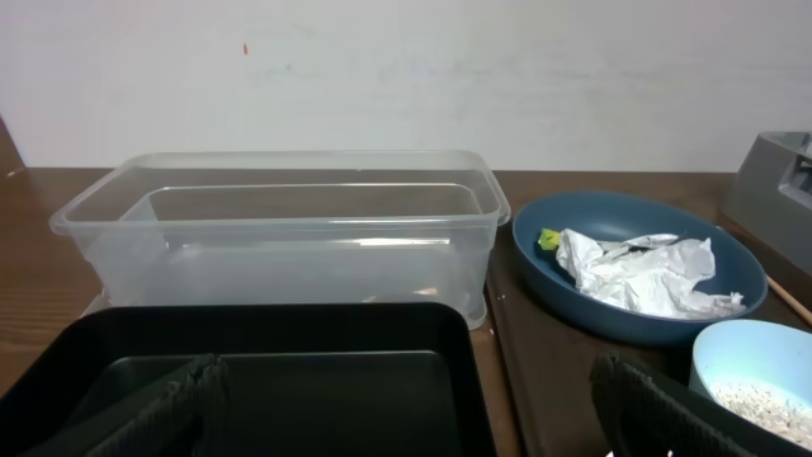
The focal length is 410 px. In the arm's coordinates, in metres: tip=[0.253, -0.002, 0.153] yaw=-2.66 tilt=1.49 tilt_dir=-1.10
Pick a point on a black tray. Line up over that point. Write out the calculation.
Black tray: at (317, 343)
Going straight down, the gripper lands: below the image
Gap right in the image ≈ -0.061 m
Gap up in the image ≈ 0.157 m
Image right, in the arm's axes = (cos(yaw), sin(yaw)) = (cos(-2.66), sin(-2.66)) = (-0.886, -0.463)
Image up, in the arm's axes = (-sin(yaw), cos(yaw)) = (0.463, -0.886)
Move = gap right × image right + gap up × image up = -0.061 × (-0.886, -0.463) + 0.157 × (0.463, -0.886) = (0.127, -0.111) m
Goal = tip + move = (0.253, -0.002) + (0.127, -0.111) = (0.380, -0.113) m
Distance to move = √(0.127² + (-0.111)²) = 0.169 m
Lined up to begin with (within 0.02 m)? 0.169 ≥ 0.02, so no
